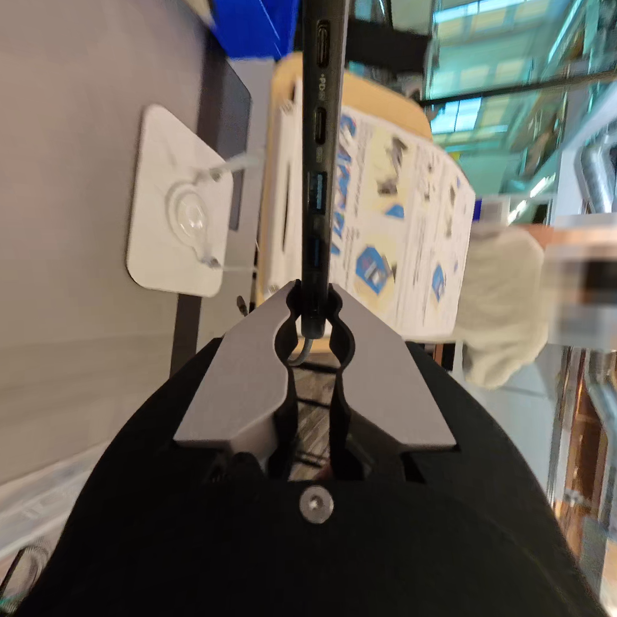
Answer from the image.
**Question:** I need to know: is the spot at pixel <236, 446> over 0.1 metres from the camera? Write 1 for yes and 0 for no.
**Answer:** 0

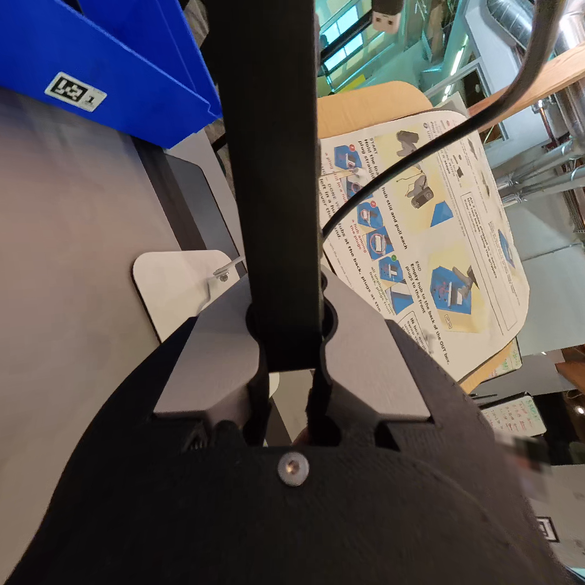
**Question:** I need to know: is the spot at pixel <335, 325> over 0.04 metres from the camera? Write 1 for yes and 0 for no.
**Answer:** 1

